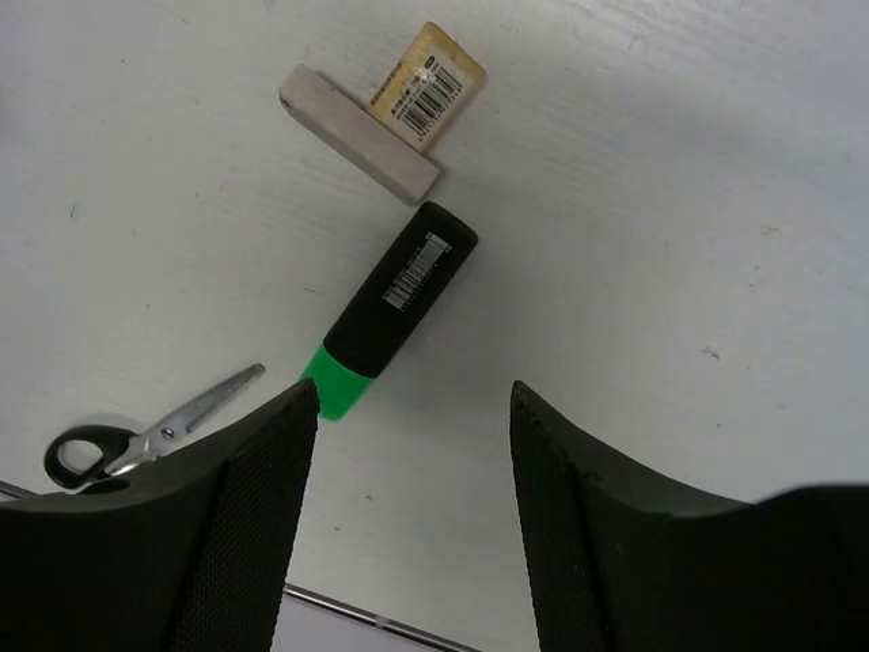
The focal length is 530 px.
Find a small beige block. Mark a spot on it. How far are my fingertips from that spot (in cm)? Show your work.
Where the fingertips would meet: pixel (412, 393), depth ≈ 14.9 cm
Small beige block: pixel (360, 136), depth ≈ 16.7 cm
Ahead = object depth - fingertip depth = 16.7 - 14.9 = 1.8 cm
Right of the fingertips ≈ -1.7 cm
Down from the fingertips ≈ -7.9 cm
Distance = sqrt(ahead^2 + right^2 + down^2) = sqrt(1.8^2 + (-1.7)^2 + (-7.9)^2) = 8.3 cm
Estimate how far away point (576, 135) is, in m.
0.175
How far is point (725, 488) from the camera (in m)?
0.242
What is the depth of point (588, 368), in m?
0.220
